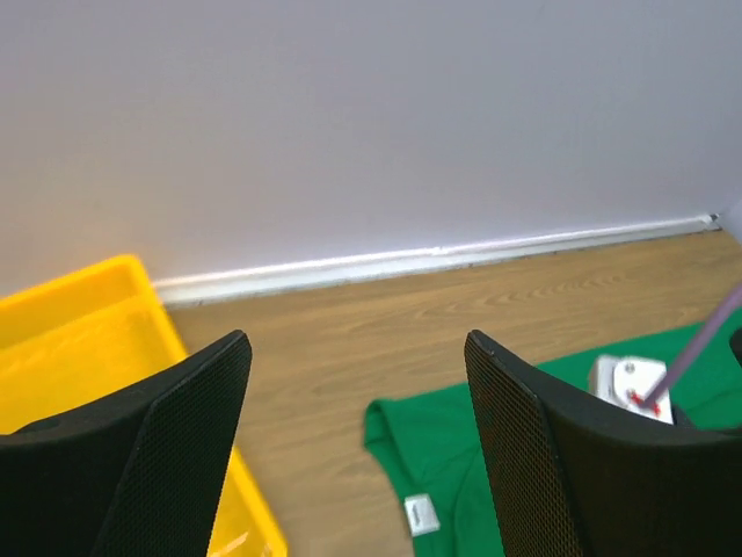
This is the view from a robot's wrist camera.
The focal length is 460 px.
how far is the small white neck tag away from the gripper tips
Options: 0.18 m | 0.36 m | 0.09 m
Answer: 0.36 m
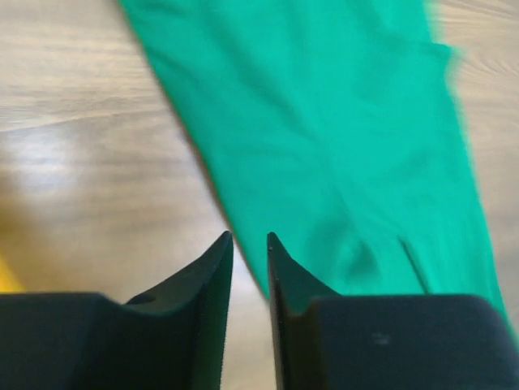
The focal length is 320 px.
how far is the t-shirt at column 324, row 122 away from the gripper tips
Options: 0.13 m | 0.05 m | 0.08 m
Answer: 0.13 m
